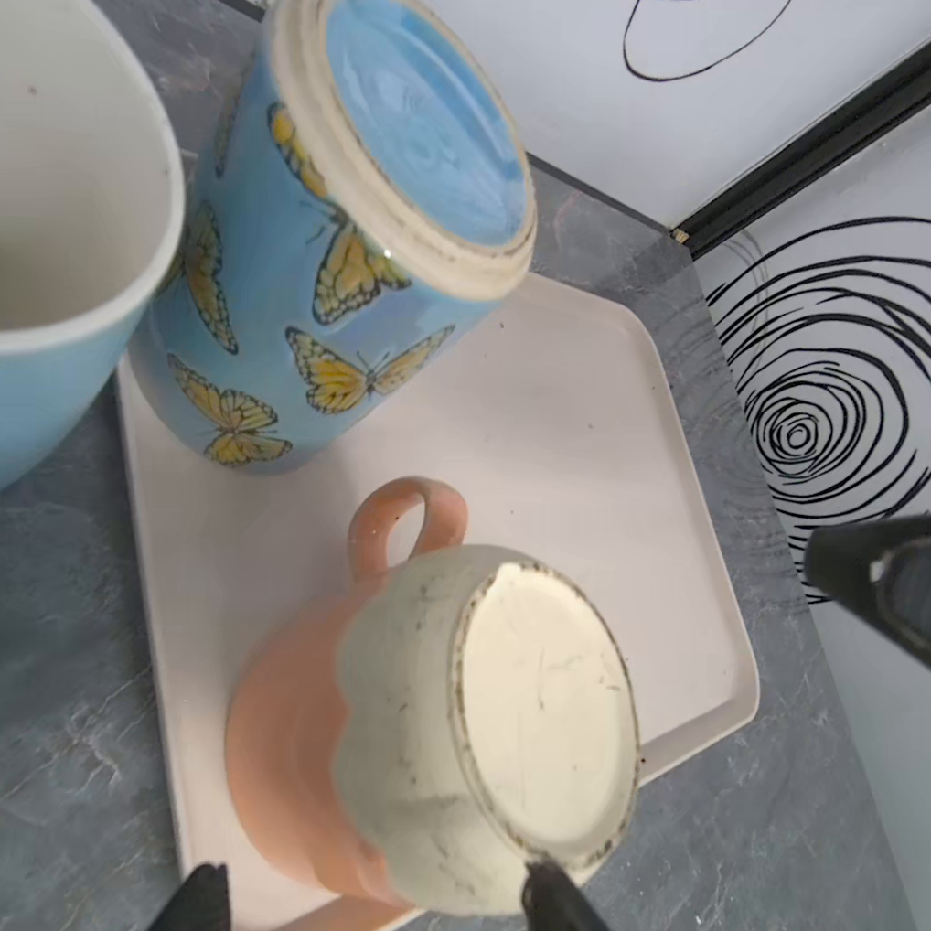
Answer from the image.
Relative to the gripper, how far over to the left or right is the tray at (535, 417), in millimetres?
92 millimetres to the right
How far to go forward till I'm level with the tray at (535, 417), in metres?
approximately 0.278 metres
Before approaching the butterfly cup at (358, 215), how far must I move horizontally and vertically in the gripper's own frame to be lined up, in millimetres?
3 millimetres to the left, 87 millimetres up
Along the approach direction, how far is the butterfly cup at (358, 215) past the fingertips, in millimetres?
approximately 85 millimetres
